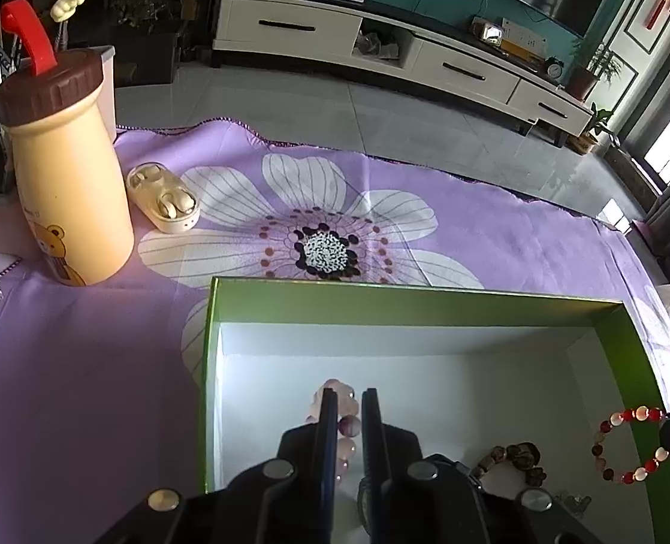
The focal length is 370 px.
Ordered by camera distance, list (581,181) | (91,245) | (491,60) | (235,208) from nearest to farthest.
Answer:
(91,245), (235,208), (491,60), (581,181)

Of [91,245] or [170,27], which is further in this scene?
[170,27]

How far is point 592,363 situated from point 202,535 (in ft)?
0.95

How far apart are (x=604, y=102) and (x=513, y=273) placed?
248.1 centimetres

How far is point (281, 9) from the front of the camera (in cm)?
122.2

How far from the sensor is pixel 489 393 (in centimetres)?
22.2

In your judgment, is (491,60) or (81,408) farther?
(491,60)

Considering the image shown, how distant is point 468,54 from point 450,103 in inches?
12.03

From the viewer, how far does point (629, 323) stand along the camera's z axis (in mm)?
202

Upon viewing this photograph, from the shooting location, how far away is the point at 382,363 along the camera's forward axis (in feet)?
0.72

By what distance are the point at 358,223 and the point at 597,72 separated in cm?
241.2

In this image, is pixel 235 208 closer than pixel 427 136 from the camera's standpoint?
Yes

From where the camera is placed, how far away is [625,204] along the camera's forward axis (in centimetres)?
179.8

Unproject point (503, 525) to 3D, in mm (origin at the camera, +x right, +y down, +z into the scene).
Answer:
(38, 56, 61)

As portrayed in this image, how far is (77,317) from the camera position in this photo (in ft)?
0.62

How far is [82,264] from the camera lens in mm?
191

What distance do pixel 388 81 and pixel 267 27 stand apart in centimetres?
61.6

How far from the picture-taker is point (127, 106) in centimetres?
113.5

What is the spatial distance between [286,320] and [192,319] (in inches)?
2.83

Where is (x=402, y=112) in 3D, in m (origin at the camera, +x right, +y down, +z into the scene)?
(0.292, -0.715, 1.514)

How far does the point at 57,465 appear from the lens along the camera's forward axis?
13.3cm

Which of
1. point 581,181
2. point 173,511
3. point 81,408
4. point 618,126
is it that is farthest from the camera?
point 618,126

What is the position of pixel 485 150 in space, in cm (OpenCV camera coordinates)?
(67.7, -57.0, 152.4)
